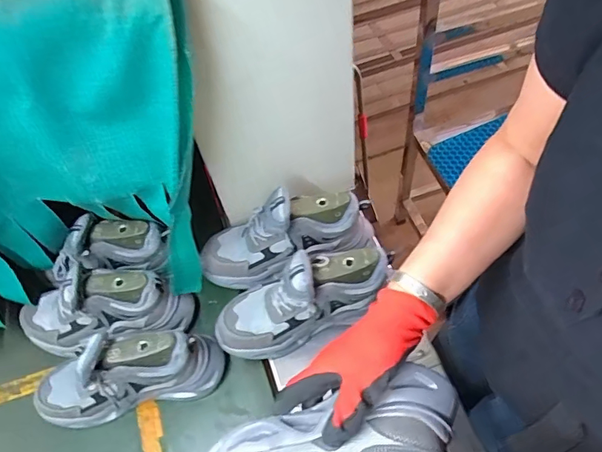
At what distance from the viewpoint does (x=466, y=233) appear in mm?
415

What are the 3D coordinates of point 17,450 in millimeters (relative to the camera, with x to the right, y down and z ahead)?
(-439, 348, 721)

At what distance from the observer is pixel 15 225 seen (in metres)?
0.704

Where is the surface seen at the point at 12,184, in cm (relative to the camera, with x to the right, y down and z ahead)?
(-39.8, -5.7, 64.1)

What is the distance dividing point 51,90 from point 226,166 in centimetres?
25.7

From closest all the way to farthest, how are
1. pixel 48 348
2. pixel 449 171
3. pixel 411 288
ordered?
pixel 411 288 → pixel 48 348 → pixel 449 171

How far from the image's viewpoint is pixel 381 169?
1788 mm

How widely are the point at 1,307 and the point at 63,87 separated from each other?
1.407 feet

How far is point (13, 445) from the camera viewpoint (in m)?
0.724

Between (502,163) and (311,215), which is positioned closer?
(502,163)

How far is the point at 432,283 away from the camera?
0.412m

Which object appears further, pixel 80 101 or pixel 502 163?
pixel 80 101

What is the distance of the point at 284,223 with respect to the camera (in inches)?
26.55

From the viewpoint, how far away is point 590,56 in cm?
25.0

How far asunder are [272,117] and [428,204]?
3.304ft

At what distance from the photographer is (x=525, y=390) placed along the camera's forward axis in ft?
1.394

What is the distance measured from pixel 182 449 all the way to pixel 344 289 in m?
0.345

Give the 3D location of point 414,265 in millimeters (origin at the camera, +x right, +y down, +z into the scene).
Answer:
(102, 36, 419)

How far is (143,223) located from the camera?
76.5cm

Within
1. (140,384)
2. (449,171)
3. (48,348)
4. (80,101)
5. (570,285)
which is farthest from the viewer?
(449,171)

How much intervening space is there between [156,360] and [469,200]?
48.1cm

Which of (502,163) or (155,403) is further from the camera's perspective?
(155,403)

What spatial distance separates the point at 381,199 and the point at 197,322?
3.419 ft
